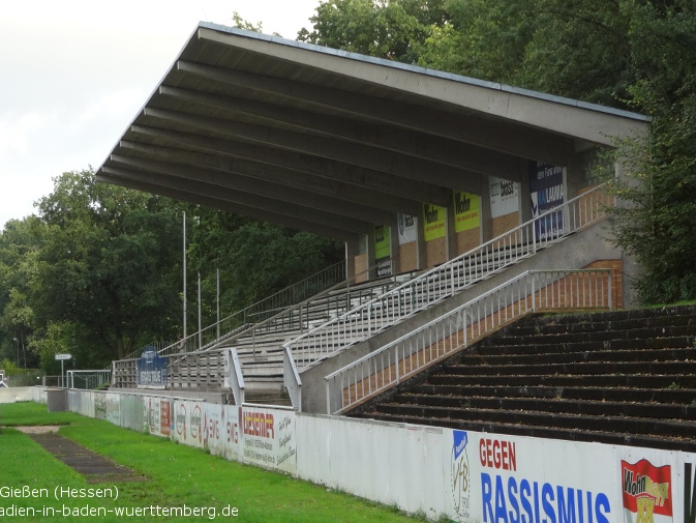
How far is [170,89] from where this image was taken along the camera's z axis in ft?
101

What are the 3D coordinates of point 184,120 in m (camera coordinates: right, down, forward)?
(-4.96, -4.27, 33.21)

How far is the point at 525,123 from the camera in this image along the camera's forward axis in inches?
1040

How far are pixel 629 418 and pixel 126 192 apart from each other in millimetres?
65364

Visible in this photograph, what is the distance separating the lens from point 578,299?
2481 cm

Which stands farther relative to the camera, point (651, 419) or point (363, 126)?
point (363, 126)

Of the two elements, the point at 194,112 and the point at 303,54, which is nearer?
the point at 303,54

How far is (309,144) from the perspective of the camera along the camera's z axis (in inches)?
1353

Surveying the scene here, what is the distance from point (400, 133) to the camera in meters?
31.8

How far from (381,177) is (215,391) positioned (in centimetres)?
982

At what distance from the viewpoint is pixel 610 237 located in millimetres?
25565

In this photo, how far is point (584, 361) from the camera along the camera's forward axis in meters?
19.7

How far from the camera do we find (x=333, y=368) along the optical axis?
24676mm

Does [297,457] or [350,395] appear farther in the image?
[350,395]

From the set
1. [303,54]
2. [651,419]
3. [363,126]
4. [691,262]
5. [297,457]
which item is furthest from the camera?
[363,126]

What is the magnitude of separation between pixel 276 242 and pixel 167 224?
25013 mm

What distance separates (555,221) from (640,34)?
624 cm

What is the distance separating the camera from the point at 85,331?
75434mm

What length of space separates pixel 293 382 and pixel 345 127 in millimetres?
10484

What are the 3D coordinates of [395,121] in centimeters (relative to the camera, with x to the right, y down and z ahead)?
(128, -375, 2932)

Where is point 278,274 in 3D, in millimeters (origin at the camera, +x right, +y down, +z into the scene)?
(-3247, 630, 51191)

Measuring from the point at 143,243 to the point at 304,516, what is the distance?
198ft

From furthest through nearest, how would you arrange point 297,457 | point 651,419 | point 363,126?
point 363,126 > point 297,457 > point 651,419
